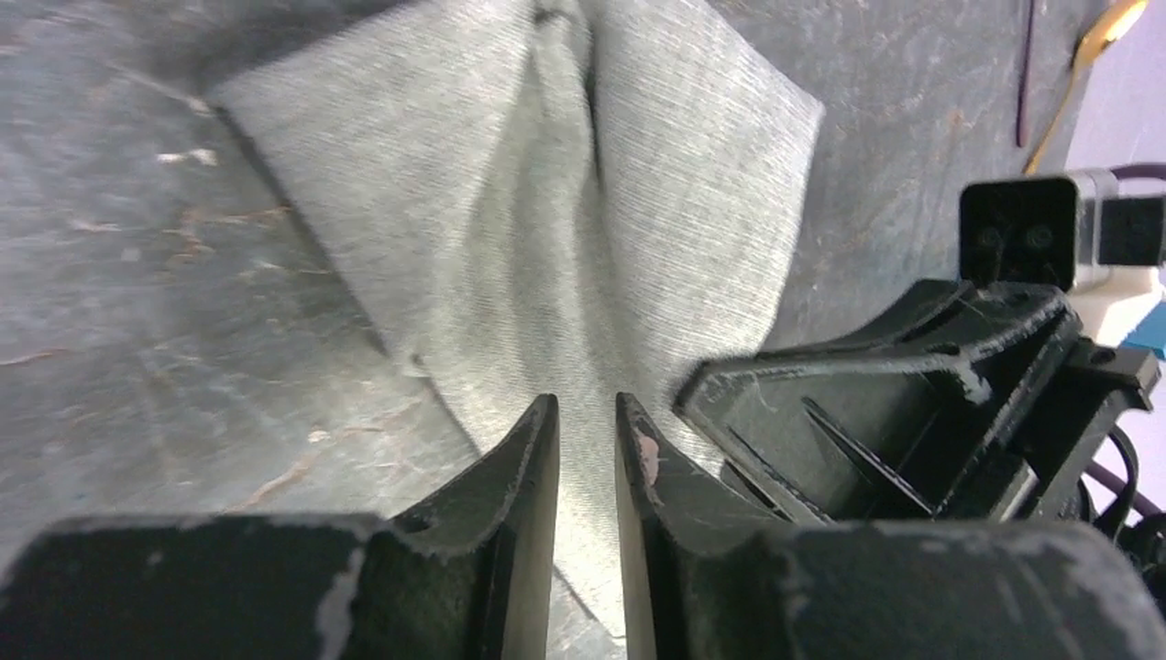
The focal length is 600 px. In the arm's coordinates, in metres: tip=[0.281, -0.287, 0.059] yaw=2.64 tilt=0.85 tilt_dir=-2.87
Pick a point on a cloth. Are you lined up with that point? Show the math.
Cloth: pixel (536, 154)
Going straight down, the gripper lands at: (496, 357)
Gap right in the picture ≈ 0.012 m
Gap up in the picture ≈ 0.059 m
Picture right, in the arm's axes = (cos(yaw), sin(yaw)) = (cos(2.64), sin(2.64)) = (-0.877, 0.481)
Picture up, in the arm's axes = (-sin(yaw), cos(yaw)) = (-0.481, -0.877)
Move = gap right × picture right + gap up × picture up = 0.012 × (-0.877, 0.481) + 0.059 × (-0.481, -0.877) = (-0.039, -0.046) m
New position = tip + move = (0.281, -0.287) + (-0.039, -0.046) = (0.242, -0.333) m
Distance to move = √((-0.039)² + (-0.046)²) = 0.060 m
Lined up (within 0.02 m)? 0.060 ≥ 0.02, so no
